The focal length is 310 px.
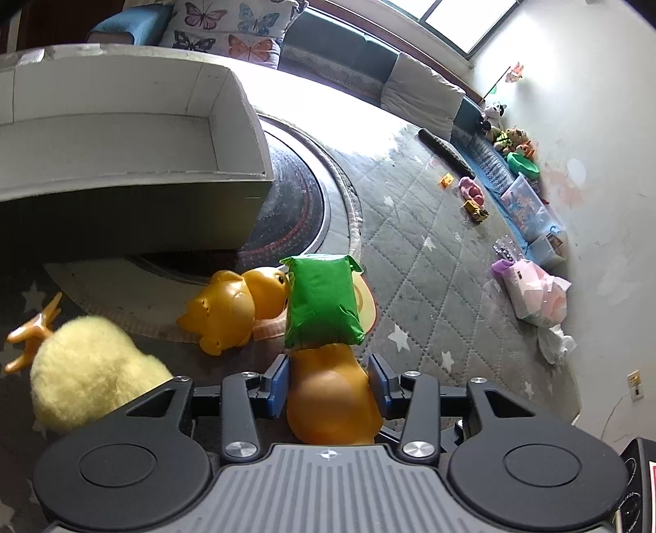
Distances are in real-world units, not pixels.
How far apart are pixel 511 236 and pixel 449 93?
1.657m

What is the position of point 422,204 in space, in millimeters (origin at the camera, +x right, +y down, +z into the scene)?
(131, -117, 406)

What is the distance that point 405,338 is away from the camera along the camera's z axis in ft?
0.844

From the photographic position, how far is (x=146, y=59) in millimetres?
183

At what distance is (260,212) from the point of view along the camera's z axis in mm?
252

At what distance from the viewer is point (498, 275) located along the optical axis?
0.422 meters

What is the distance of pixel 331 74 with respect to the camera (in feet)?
4.883

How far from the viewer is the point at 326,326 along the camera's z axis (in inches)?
6.27

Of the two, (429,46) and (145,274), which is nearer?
(145,274)

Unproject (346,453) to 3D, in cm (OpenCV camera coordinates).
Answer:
(0.4, 3.7, 6.2)

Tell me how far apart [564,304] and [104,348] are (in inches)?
22.43

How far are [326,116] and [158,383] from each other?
0.439 meters

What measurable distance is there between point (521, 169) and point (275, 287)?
2.173 metres

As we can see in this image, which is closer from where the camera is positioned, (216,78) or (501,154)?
(216,78)

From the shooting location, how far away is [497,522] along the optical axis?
0.119 ft

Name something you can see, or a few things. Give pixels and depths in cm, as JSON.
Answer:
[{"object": "orange rubber duck", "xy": [330, 394], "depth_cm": 13.4}, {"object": "fuzzy yellow chick", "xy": [90, 369], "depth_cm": 8.9}, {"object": "green pouch", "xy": [324, 304], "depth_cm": 16.3}, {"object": "round dark turntable", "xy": [303, 205], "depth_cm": 28.5}, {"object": "sofa", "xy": [369, 78], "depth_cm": 156.3}, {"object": "empty grey box", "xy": [135, 164], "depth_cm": 20.3}]

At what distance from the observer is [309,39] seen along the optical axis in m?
1.291

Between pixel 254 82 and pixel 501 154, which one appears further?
pixel 501 154
